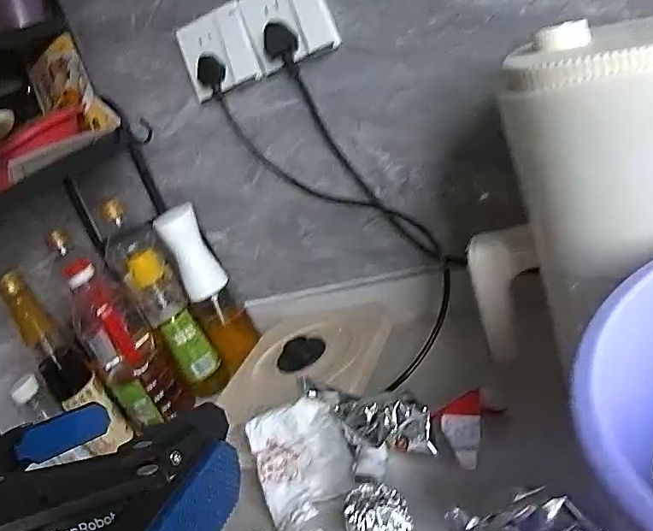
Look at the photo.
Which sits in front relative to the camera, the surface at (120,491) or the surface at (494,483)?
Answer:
the surface at (120,491)
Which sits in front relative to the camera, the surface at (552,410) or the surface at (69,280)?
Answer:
the surface at (552,410)
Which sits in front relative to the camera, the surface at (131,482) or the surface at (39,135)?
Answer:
the surface at (131,482)
